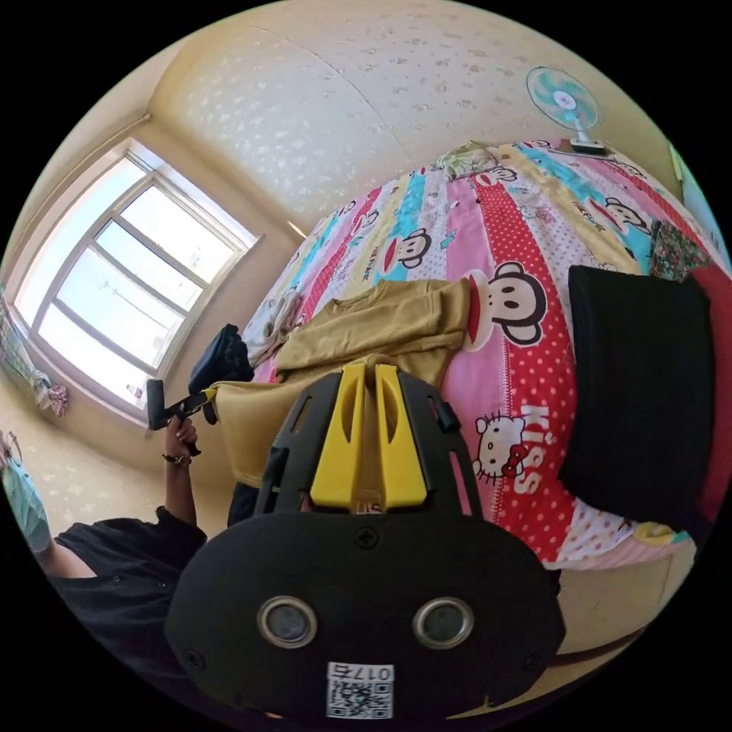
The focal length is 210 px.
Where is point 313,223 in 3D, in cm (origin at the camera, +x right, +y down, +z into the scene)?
(-44.1, -127.5, 152.9)

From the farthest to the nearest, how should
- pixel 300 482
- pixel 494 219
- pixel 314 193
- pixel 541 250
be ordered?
pixel 314 193
pixel 494 219
pixel 541 250
pixel 300 482

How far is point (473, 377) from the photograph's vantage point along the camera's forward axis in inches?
11.07

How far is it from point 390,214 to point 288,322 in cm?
61.5

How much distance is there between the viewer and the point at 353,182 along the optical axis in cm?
111.4

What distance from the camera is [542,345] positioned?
23.6 cm

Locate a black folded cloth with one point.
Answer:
[637, 396]

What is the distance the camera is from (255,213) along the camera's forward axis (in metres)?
1.41

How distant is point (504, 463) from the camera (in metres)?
0.20

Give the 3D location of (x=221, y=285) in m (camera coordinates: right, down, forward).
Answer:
(-1.091, -0.660, 1.322)

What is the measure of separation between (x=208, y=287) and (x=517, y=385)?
1962mm

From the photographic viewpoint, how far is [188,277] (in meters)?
1.22

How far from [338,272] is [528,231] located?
610 millimetres

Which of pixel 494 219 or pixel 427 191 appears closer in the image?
pixel 494 219

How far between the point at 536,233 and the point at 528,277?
5.59 inches

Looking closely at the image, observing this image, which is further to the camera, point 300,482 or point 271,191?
point 271,191

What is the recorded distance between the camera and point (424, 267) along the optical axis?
18.82 inches

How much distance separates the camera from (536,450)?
18.5cm
